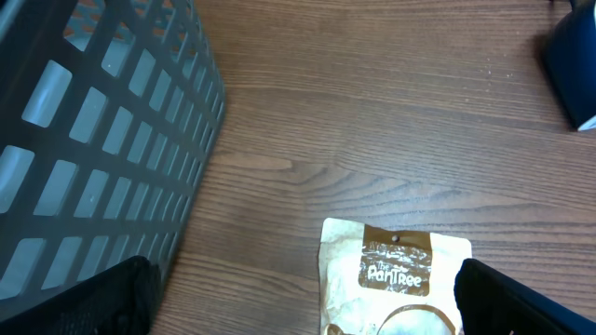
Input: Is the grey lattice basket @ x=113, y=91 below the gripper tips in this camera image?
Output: No.
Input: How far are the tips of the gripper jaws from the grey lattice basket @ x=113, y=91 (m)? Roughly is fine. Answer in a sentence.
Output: Measured from the fingertips, the grey lattice basket @ x=113, y=91 is 0.14 m away.
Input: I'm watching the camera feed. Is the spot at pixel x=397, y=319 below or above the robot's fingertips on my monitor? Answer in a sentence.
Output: In the frame, the spot at pixel x=397, y=319 is below the robot's fingertips.
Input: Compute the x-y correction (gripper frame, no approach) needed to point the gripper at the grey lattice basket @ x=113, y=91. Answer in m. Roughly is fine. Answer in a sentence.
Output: To line the gripper up with the grey lattice basket @ x=113, y=91 in its own frame, it should move 0.10 m to the left and 0.04 m up.
